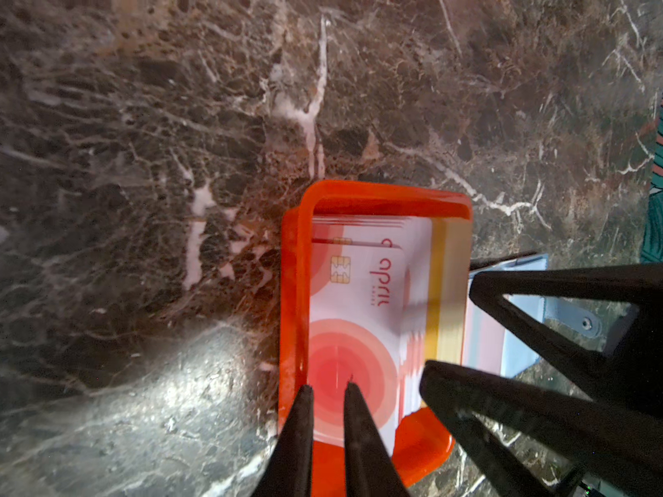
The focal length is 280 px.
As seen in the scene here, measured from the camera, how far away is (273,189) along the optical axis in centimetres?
12.6

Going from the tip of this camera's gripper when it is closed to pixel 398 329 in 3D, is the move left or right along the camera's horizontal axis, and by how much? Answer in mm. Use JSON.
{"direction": "right", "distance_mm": 32}

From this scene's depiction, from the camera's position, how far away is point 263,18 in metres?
0.115

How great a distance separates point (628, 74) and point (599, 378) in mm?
428

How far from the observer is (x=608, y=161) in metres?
0.351

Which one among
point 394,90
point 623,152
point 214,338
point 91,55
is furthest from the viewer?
point 623,152

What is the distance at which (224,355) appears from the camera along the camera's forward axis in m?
0.124

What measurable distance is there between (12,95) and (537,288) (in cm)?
20.5

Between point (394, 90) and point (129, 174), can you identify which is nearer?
point (129, 174)

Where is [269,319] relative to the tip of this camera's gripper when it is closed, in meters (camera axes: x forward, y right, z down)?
(0.038, -0.027, -0.016)

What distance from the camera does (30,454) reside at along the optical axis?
9.3cm

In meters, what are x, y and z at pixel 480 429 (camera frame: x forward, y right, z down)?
(0.093, 0.048, 0.055)

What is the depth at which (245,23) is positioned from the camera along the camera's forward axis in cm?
11.1

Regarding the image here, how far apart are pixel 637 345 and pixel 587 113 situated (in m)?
0.293

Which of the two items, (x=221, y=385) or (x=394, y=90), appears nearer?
(x=221, y=385)

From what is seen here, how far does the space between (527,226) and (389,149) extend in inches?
7.06

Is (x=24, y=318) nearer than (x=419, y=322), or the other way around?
(x=24, y=318)

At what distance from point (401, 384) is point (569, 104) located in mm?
318

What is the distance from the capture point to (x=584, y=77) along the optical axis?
28.8 centimetres

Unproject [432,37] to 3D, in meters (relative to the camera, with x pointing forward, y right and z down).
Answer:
(0.168, 0.062, -0.121)

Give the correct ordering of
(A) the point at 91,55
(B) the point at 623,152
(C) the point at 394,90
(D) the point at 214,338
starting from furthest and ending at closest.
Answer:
1. (B) the point at 623,152
2. (C) the point at 394,90
3. (D) the point at 214,338
4. (A) the point at 91,55

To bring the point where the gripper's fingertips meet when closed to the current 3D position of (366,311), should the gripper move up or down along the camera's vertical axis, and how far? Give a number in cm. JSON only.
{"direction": "up", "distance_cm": 2.3}

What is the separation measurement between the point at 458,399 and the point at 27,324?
141 mm

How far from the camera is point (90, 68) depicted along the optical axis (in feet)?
0.289

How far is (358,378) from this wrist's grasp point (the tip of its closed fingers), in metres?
0.035

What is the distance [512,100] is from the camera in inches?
8.76

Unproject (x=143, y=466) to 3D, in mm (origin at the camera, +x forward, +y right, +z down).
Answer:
(112, -75, 81)
